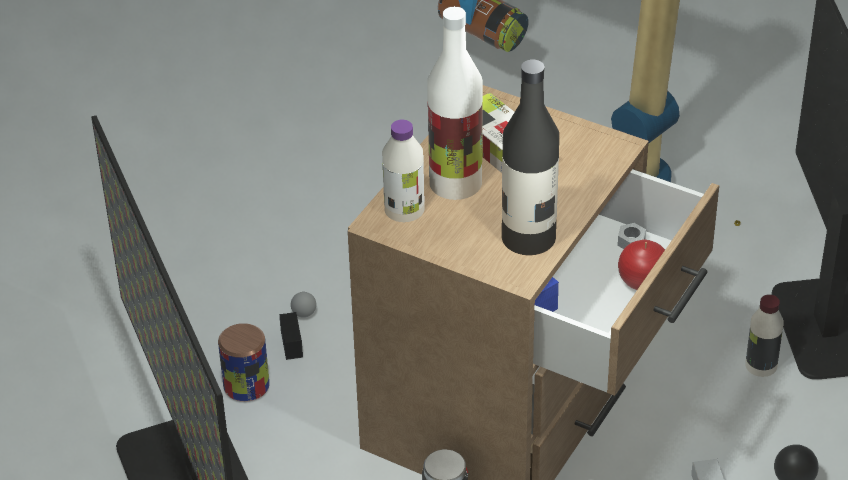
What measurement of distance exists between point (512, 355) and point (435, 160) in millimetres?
295

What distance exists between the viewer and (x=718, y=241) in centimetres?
354.8

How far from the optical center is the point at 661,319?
116.12 inches

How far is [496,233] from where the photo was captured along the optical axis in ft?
9.500

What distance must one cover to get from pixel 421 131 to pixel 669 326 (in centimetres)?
65.1

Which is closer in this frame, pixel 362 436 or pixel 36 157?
pixel 362 436

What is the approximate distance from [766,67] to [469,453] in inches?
46.78

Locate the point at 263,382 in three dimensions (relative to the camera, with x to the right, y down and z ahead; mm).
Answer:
(-255, 226, 3282)

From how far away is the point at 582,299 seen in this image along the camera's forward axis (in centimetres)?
300.3

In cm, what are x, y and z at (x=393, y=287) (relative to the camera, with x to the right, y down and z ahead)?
(-4.3, 6.7, 293.0)

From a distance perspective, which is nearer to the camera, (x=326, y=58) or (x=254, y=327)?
(x=254, y=327)

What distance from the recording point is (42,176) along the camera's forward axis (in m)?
3.703

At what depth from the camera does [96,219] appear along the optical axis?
3616 mm

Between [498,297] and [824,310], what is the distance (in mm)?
745

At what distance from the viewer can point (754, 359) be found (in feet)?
10.812

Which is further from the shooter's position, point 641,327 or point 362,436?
point 362,436

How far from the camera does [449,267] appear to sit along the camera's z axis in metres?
2.846

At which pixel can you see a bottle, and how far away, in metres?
(455, 115), 2.843 metres
